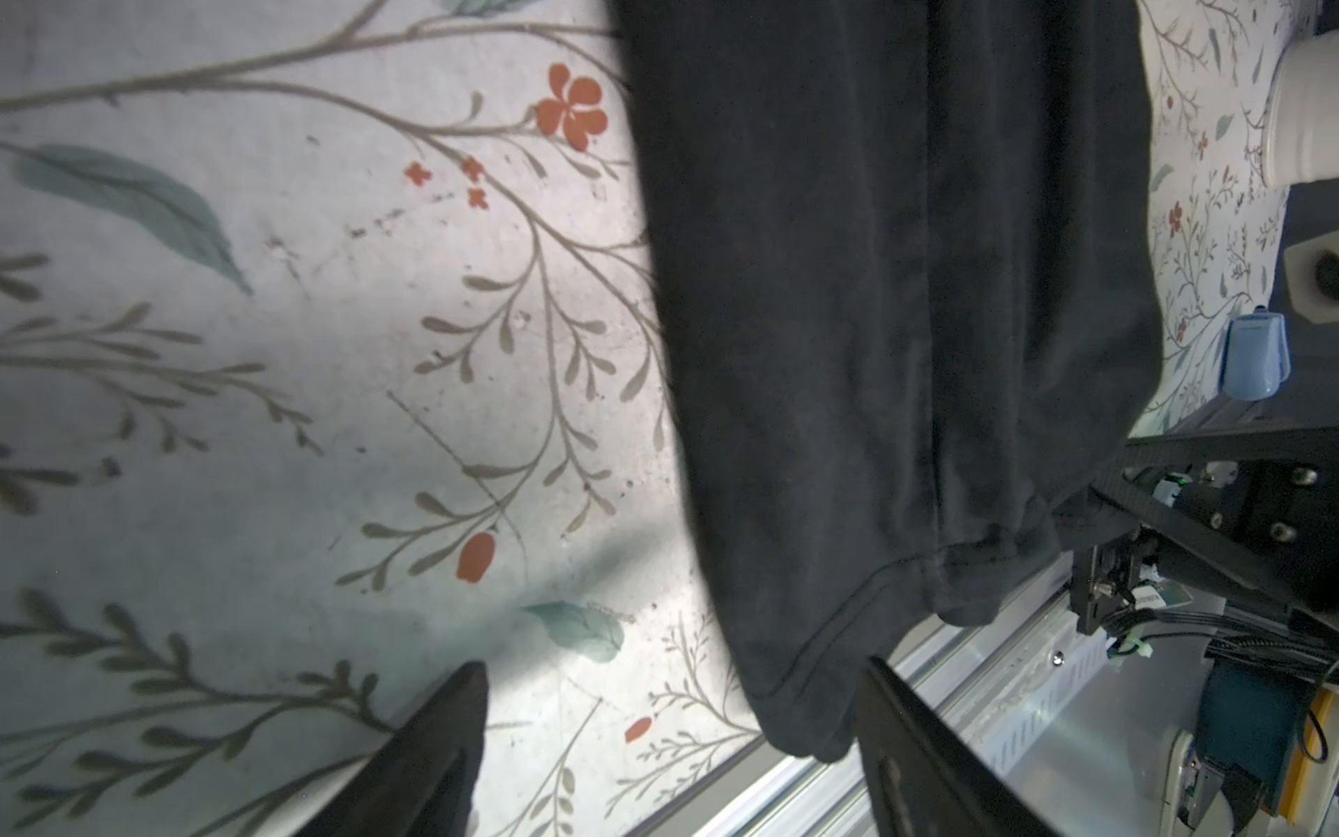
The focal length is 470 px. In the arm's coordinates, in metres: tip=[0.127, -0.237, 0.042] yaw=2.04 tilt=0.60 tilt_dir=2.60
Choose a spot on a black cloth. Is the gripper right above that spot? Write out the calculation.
Black cloth: at (895, 158)
Going straight down, the gripper lands at: (599, 607)
Error right in the picture ≈ 0.072 m
Error up in the picture ≈ 0.107 m
Picture right, in the arm's axes = (cos(yaw), sin(yaw)) = (cos(2.04), sin(2.04)) = (-0.452, 0.892)
Picture up, in the arm's axes = (-sin(yaw), cos(yaw)) = (-0.892, -0.452)
Move = error right × picture right + error up × picture up = 0.072 × (-0.452, 0.892) + 0.107 × (-0.892, -0.452) = (-0.128, 0.016) m
New position = tip + move = (0.127, -0.237) + (-0.128, 0.016) = (-0.001, -0.221) m
Distance to move = √((-0.128)² + 0.016²) = 0.129 m
Lined up (within 0.02 m)? 0.129 ≥ 0.02, so no
